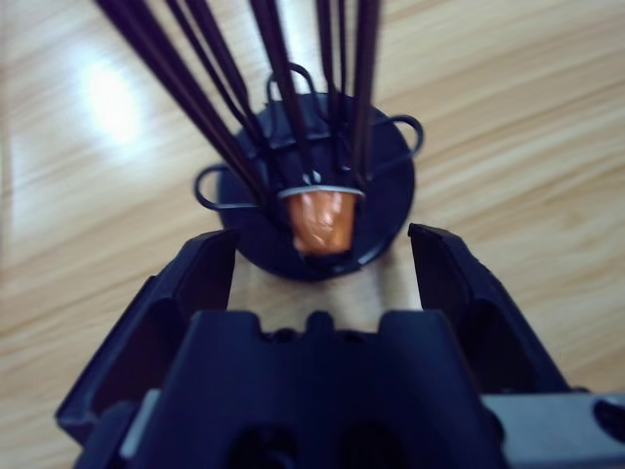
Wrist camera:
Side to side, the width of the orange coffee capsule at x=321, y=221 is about 25 millimetres.
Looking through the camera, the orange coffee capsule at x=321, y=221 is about 113 millimetres away.
